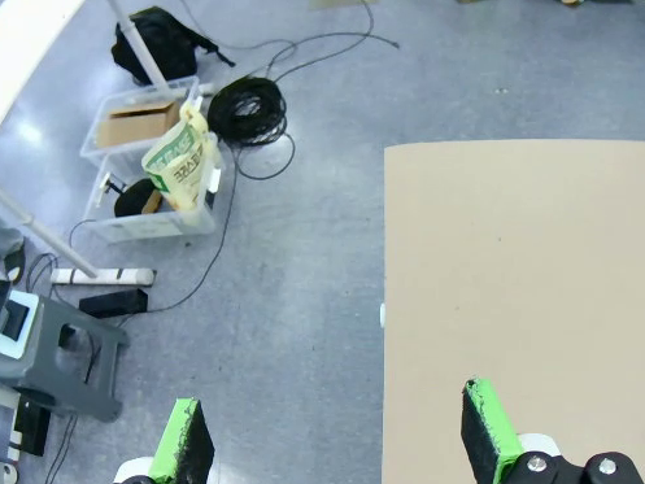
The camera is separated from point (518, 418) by 0.40 meters.
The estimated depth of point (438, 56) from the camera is 1.96 meters.
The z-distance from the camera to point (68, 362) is 1.66 meters.
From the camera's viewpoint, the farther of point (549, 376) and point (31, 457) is point (31, 457).
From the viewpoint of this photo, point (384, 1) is 2.25 meters away.
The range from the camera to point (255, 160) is 1.87 meters.
